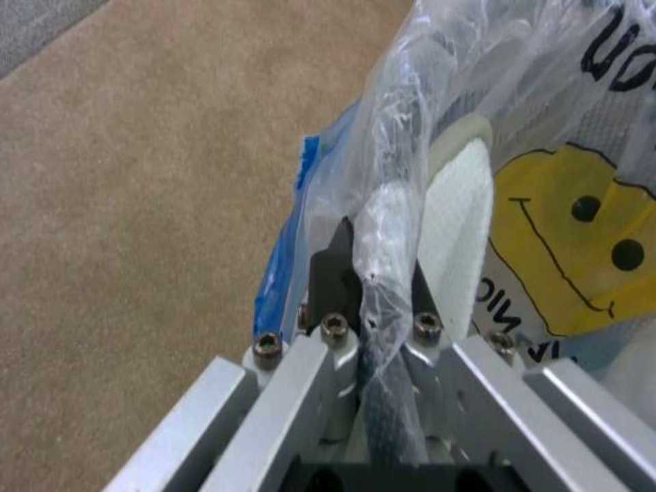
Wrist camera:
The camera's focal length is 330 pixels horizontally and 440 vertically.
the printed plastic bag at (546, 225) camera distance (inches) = 7.9
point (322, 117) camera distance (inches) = 23.5
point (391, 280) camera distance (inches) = 3.8
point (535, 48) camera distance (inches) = 5.7
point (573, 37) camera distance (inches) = 5.6
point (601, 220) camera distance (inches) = 7.3
